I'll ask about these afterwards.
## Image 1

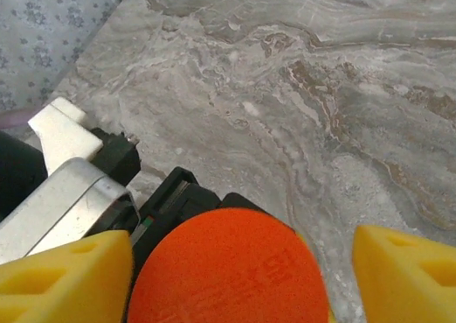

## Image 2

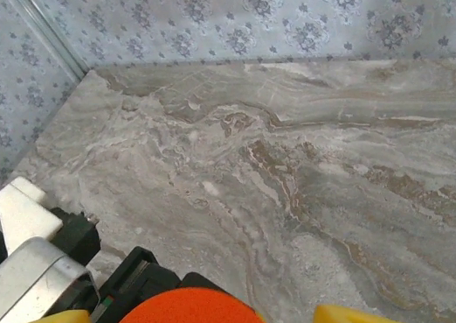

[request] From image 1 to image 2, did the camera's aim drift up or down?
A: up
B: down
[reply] A
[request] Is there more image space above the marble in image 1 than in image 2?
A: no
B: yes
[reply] A
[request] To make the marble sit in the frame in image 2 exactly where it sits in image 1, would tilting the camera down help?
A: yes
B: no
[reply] A
